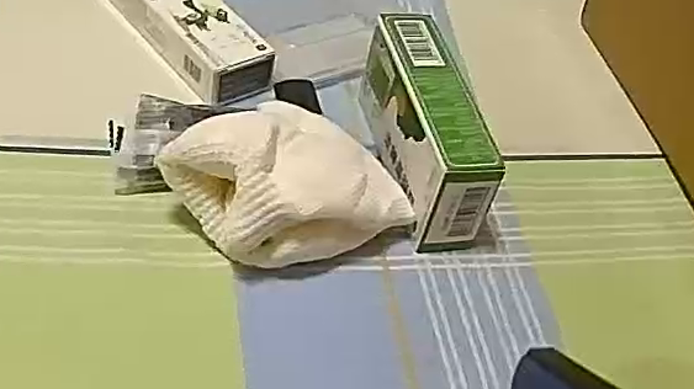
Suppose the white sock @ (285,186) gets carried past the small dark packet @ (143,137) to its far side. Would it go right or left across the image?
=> left
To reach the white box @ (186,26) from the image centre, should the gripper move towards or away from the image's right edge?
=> away from
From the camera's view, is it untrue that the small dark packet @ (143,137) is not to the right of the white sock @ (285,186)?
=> no
